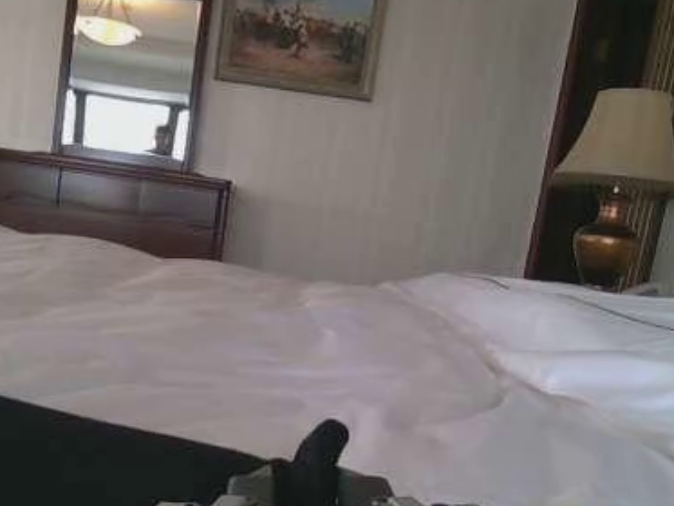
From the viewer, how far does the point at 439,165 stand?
377.4 centimetres

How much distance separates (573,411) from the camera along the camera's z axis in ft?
2.120

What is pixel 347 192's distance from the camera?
12.234 feet

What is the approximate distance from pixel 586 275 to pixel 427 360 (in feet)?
6.368

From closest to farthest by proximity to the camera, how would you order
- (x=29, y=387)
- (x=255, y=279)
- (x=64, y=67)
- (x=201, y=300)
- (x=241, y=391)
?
(x=29, y=387)
(x=241, y=391)
(x=201, y=300)
(x=255, y=279)
(x=64, y=67)

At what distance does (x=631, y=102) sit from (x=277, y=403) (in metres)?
2.228

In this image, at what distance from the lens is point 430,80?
3.746 metres

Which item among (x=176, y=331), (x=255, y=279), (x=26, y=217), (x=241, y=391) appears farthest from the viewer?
(x=26, y=217)

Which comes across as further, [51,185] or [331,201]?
[331,201]

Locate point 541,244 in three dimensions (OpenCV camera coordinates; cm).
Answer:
(102.0, -3.0, 369.2)

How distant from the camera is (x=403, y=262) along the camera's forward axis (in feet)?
12.396

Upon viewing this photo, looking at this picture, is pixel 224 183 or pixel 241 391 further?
pixel 224 183

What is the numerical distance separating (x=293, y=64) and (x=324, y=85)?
187 millimetres

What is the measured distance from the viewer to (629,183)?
241.7 centimetres

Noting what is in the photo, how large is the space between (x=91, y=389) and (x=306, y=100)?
331.6 cm

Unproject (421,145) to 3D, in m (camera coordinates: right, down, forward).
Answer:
(0.426, -0.539, 3.758)

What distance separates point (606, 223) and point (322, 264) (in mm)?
1574

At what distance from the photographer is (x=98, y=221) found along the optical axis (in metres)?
3.114

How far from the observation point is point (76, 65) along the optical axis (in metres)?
3.510

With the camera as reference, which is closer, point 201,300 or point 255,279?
point 201,300

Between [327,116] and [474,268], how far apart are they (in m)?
1.096

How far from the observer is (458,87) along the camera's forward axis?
3764mm

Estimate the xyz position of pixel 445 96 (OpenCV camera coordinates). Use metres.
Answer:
(0.541, -0.782, 3.759)
